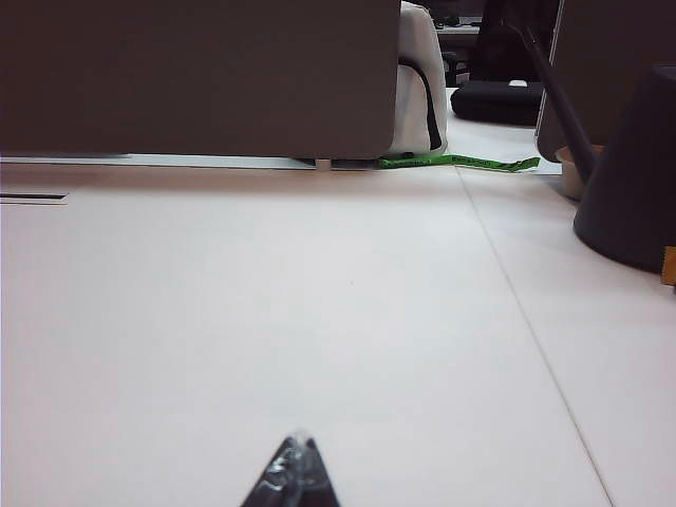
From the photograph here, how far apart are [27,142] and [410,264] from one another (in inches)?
23.60

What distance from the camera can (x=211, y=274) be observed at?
17.85 inches

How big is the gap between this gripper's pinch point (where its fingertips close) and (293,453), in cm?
19.9

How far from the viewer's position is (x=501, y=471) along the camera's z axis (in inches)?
10.53

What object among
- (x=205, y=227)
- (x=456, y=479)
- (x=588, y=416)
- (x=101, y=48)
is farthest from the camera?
(x=101, y=48)

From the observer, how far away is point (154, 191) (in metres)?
0.64

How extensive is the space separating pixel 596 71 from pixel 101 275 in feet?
2.12

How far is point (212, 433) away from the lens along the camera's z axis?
0.29m

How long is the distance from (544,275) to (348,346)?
21.4 centimetres

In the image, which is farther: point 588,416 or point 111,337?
point 111,337

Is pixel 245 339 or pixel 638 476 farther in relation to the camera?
pixel 245 339

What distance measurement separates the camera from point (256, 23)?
61.3 cm

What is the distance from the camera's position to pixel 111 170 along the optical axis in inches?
28.02

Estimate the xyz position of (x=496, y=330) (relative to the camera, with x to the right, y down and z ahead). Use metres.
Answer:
(0.121, 0.062, 0.380)

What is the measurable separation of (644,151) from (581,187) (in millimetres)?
158

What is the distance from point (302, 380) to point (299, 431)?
4.3cm

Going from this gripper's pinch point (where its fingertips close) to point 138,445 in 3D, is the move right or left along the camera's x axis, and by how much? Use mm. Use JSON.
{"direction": "left", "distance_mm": 111}

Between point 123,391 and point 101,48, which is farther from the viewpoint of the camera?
point 101,48

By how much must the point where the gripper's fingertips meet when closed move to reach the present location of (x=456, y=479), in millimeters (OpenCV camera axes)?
(70, 87, 168)

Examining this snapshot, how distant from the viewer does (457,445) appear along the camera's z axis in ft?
0.93

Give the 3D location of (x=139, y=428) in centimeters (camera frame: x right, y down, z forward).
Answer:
(-12.4, 10.7, 29.4)

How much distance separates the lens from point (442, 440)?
0.29 m

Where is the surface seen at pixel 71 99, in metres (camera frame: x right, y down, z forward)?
(-0.378, -0.211, 0.668)

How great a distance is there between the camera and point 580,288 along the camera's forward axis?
434 millimetres

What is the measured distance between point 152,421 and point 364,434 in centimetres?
13.1

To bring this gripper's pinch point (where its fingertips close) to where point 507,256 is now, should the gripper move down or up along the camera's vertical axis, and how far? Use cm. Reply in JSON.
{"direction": "up", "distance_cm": 3.3}

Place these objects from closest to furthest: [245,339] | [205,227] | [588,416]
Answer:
1. [588,416]
2. [245,339]
3. [205,227]
